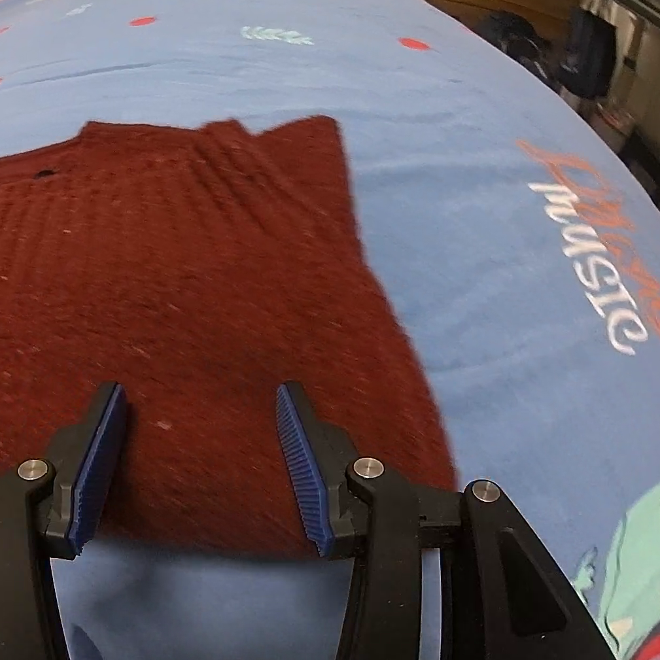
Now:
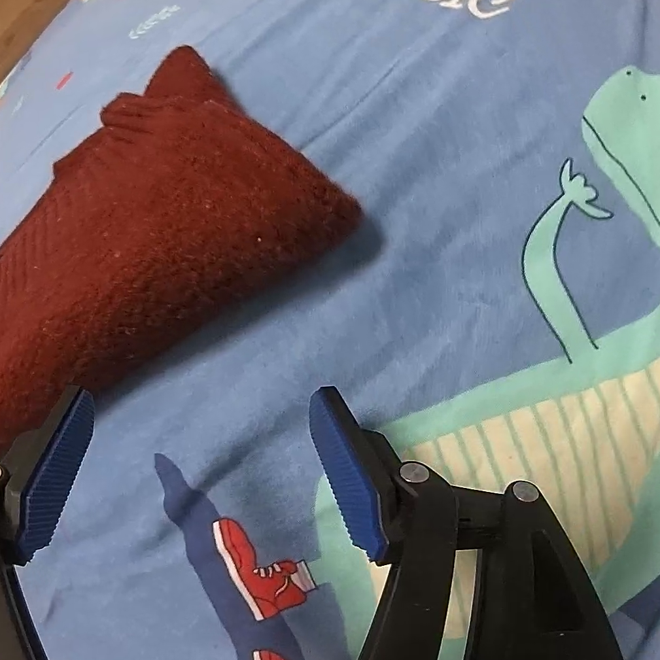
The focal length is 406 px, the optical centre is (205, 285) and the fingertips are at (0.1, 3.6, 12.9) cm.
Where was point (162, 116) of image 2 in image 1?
[281, 206]
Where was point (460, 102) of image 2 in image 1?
[561, 440]
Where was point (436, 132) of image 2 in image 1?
[530, 461]
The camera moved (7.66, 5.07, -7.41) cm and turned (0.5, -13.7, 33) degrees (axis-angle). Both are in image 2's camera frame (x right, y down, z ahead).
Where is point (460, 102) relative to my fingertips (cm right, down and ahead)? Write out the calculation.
Match in image 1: (561, 440)
Lens distortion: too large to triangulate
Depth by eye ~ 15.1 cm
Right of the camera ~ 12.2 cm
Down from the camera ~ -8.8 cm
Offset = (right, down, depth) - fingertips = (12.2, -8.8, 15.1) - (0.1, 3.6, 12.9) = (12.1, -12.4, 2.2) cm
Would closing now pinch that exact spot? no
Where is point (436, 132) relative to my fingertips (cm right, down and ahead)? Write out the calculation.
Match in image 1: (530, 461)
Lens distortion: too large to triangulate
Depth by eye ~ 15.6 cm
Right of the camera ~ 10.7 cm
Down from the camera ~ -7.1 cm
Offset = (right, down, depth) - fingertips = (10.7, -7.1, 15.6) - (0.1, 3.6, 12.9) = (10.6, -10.7, 2.7) cm
Would closing now pinch that exact spot? no
